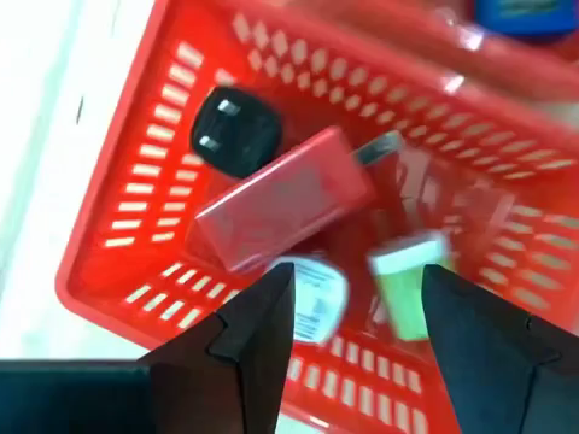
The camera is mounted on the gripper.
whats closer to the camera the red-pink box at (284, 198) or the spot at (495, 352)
It's the spot at (495, 352).
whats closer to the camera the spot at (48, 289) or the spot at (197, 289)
It's the spot at (197, 289).
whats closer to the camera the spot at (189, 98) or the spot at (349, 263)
It's the spot at (189, 98).
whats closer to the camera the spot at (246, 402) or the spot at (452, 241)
It's the spot at (246, 402).
